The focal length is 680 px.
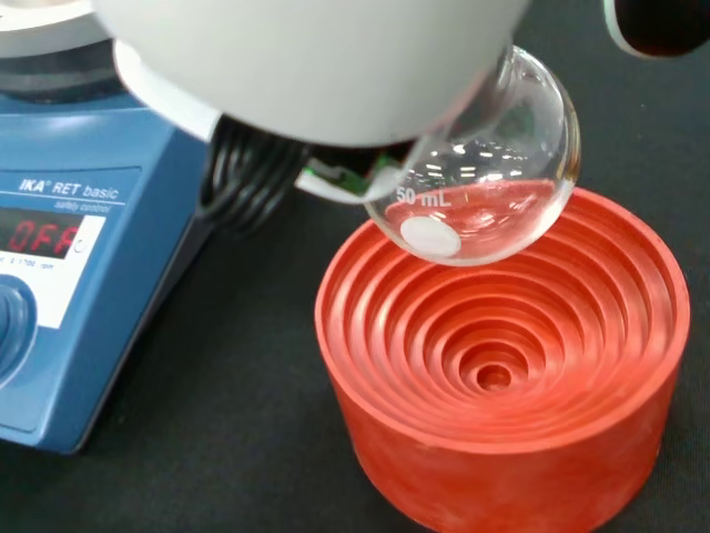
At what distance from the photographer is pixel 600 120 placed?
0.968 ft

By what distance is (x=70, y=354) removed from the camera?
0.205 metres

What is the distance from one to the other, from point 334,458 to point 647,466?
87 mm

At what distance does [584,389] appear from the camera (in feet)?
0.548

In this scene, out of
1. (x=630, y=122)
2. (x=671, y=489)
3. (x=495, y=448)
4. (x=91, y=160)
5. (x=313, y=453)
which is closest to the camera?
(x=495, y=448)

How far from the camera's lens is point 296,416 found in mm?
217

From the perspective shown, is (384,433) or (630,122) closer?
(384,433)

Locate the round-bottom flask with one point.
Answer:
(479, 179)

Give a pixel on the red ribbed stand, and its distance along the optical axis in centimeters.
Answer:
(499, 368), 20.3 centimeters

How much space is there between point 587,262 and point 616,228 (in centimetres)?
1.2

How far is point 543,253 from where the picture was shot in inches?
7.92

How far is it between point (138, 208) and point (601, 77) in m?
0.218

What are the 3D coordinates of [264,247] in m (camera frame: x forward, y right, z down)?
(0.276, -0.038, -0.008)

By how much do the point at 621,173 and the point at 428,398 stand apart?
144mm

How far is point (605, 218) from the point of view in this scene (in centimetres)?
19.2

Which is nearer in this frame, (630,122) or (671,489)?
(671,489)

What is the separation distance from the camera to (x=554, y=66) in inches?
13.05

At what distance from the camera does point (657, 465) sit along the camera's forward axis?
187 mm

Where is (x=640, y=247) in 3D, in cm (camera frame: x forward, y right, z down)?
(18.3, 7.6, -0.5)
